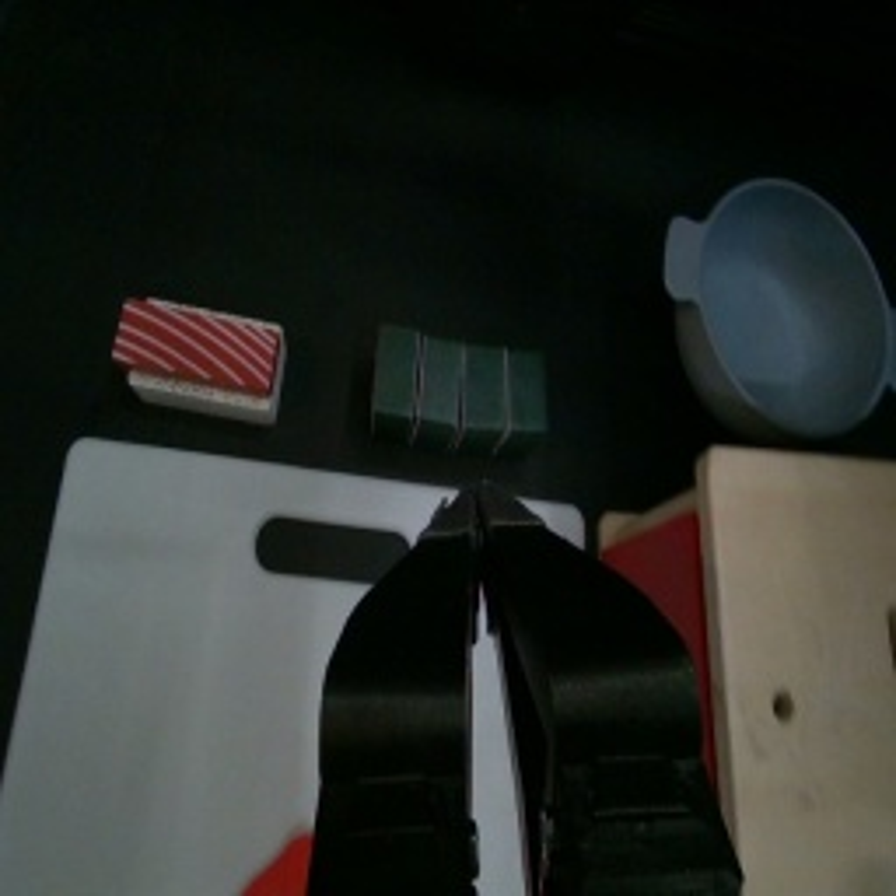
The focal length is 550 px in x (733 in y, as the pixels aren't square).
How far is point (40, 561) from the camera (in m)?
0.268
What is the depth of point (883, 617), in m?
0.204
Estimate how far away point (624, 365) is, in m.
0.342
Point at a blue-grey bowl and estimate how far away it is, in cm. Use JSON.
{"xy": [789, 299], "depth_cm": 34.0}
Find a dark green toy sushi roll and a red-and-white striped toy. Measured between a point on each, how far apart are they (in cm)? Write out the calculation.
Dark green toy sushi roll: pixel (463, 383), depth: about 28.0 cm
Red-and-white striped toy: pixel (208, 348), depth: about 26.5 cm
Difference across the image: about 12.5 cm
Depth difference = 28.0 - 26.5 = 1.5 cm
Distance = sqrt(difference across the image^2 + depth difference^2) = sqrt(12.5^2 + 1.5^2) = 12.6 cm
